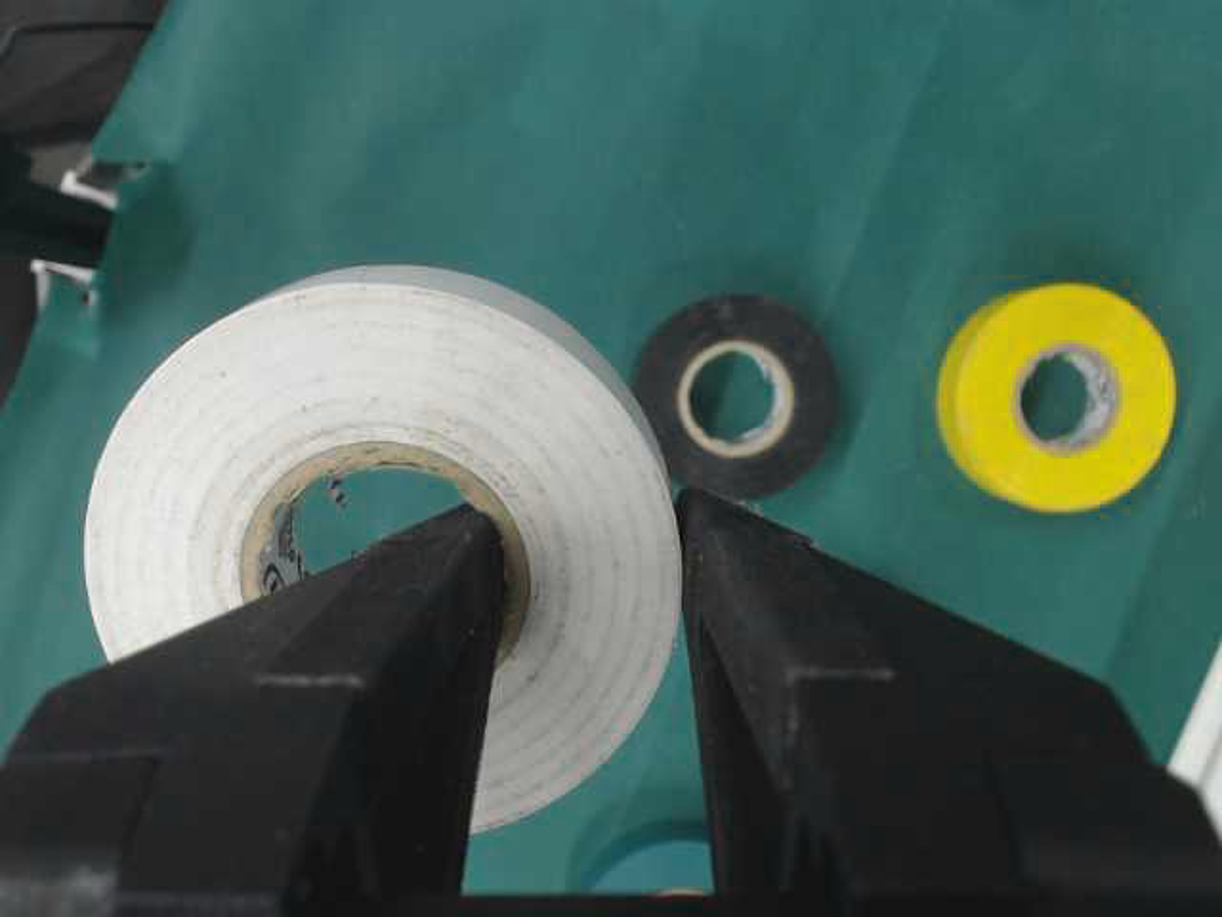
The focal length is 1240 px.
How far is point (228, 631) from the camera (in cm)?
10.0
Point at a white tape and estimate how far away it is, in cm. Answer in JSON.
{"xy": [422, 358], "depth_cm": 13.4}
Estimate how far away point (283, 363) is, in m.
0.134
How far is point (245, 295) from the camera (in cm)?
39.2
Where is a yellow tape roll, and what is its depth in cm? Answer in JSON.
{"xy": [1079, 323], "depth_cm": 38.7}
